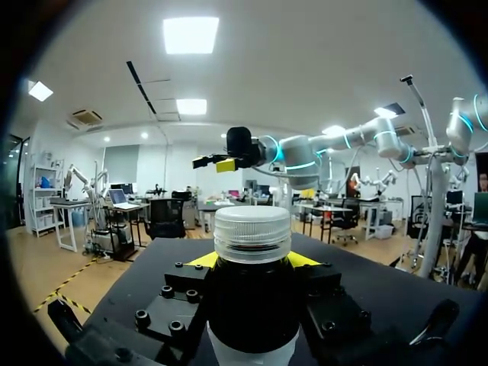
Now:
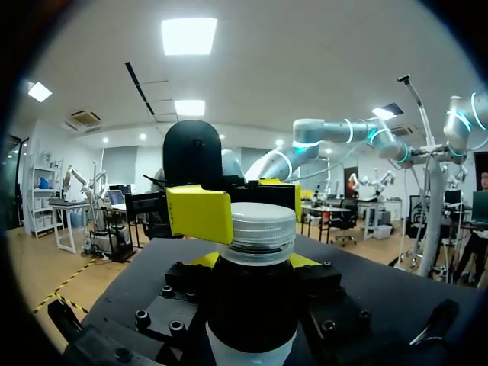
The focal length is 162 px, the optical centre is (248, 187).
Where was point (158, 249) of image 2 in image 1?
[160, 249]
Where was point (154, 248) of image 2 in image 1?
[156, 248]
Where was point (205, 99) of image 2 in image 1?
[207, 98]
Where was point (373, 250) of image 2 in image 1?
[374, 250]
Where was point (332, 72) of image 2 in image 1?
[335, 71]
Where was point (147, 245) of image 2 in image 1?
[150, 245]
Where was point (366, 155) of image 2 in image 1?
[368, 155]
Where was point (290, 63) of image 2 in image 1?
[292, 62]
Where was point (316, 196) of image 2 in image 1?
[317, 195]
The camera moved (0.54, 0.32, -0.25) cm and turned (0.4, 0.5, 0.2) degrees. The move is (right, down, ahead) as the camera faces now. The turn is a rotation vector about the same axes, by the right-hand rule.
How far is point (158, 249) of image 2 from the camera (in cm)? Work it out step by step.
In image 1: (160, 249)
Lens distortion: too large to triangulate
Depth by eye ~ 48.2 cm
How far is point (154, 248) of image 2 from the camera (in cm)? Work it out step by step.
In image 1: (156, 248)
Lens distortion: too large to triangulate
Depth by eye ~ 48.2 cm
